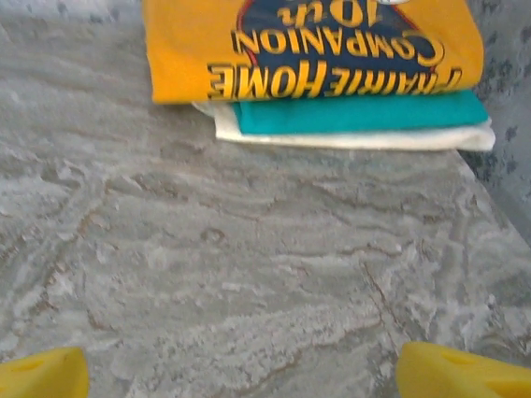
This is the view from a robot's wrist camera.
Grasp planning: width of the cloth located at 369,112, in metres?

Approximately 0.028m

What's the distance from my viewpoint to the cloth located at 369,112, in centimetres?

Approximately 28.7cm

